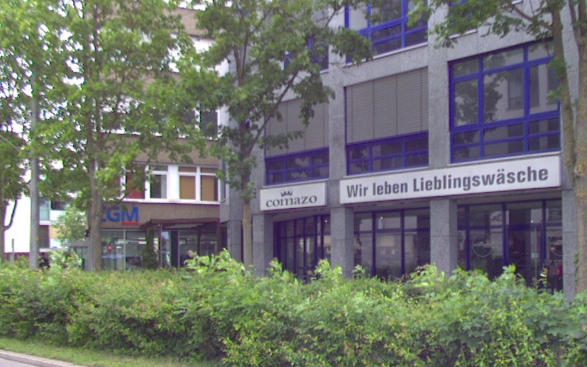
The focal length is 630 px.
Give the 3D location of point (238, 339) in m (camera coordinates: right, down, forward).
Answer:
(-0.68, 1.91, 7.79)

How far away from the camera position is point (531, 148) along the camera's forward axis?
50.4 ft

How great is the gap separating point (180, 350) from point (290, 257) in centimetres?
1939

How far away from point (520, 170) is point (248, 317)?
32.6 ft

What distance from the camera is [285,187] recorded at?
2145 centimetres

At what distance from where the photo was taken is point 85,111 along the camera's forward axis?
2102cm

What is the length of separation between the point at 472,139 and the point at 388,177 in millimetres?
2664

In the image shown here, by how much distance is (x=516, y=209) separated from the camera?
18.7 m

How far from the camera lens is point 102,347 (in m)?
9.92

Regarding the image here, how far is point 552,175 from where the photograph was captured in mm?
14610

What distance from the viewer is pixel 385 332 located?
19.6 feet

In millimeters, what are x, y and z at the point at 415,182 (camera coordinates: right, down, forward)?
(3428, -10, 17428)

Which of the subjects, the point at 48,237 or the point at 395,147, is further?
the point at 48,237

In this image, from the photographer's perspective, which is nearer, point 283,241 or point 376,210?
point 376,210

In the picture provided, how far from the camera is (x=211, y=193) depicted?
33.7 m

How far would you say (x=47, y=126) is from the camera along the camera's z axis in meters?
23.3

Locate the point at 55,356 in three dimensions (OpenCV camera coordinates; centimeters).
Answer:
(-371, 264, 988)

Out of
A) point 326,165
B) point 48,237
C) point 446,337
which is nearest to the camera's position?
point 446,337

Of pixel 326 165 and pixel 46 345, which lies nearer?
pixel 46 345

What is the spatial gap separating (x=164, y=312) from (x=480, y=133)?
10.7 m

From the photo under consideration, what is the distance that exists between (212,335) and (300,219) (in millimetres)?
17374

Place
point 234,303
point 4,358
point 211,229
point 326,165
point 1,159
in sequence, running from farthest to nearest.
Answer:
point 211,229
point 1,159
point 326,165
point 4,358
point 234,303

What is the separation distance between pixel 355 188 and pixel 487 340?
13780 mm
